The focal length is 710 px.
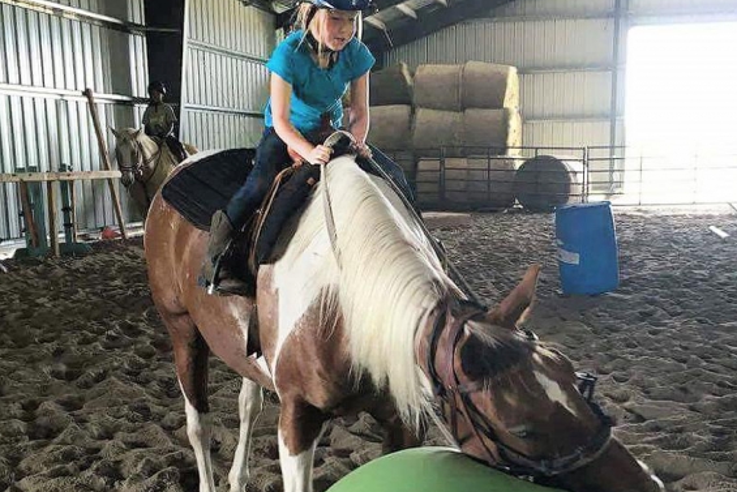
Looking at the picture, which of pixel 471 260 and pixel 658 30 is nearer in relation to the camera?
pixel 471 260

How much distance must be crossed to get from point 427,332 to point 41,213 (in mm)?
8554

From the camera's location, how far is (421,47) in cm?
1930

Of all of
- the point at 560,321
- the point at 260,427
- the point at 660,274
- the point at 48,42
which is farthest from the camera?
the point at 48,42

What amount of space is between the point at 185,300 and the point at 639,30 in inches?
708

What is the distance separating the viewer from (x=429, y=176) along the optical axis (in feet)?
49.6

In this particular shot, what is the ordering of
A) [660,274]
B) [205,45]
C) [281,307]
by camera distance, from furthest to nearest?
[205,45] > [660,274] > [281,307]

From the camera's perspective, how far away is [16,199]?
9396mm

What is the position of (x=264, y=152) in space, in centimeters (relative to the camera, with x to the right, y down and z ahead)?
(-33, -30, 228)

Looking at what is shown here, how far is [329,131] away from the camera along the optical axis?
2.35 metres

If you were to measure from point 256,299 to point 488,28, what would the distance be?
17912 millimetres

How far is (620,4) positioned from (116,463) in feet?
58.8

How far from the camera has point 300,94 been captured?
7.51ft

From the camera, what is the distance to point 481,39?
61.4 feet

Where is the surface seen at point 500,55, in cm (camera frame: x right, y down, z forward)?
(345, -499, 1859)

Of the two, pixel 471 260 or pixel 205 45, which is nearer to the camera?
pixel 471 260

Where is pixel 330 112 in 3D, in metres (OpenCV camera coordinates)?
(-0.13, -0.44, 2.38)

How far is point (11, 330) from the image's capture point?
5.02m

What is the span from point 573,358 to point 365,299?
2.97 m

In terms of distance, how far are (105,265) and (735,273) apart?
253 inches

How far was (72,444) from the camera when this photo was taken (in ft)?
10.1

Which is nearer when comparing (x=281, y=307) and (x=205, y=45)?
(x=281, y=307)

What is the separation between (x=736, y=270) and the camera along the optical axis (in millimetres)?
6753
